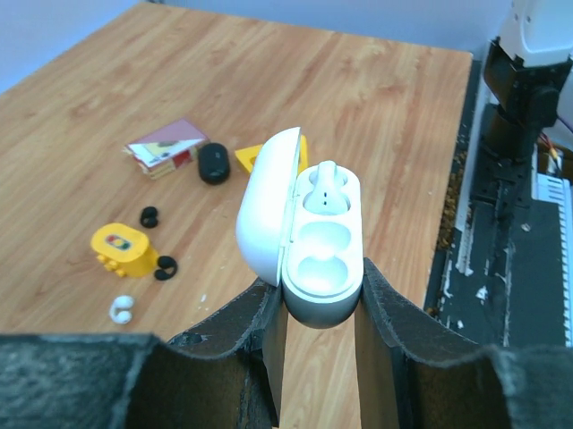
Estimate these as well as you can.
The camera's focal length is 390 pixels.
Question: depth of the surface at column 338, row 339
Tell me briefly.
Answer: The depth of the surface at column 338, row 339 is 35.9 cm.

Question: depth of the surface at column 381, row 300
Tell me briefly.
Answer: The depth of the surface at column 381, row 300 is 9.8 cm.

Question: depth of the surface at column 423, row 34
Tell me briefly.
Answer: The depth of the surface at column 423, row 34 is 71.9 cm.

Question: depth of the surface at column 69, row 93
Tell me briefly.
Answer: The depth of the surface at column 69, row 93 is 65.6 cm.

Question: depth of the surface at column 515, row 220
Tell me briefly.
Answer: The depth of the surface at column 515, row 220 is 42.1 cm.

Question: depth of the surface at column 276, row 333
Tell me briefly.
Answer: The depth of the surface at column 276, row 333 is 9.8 cm.

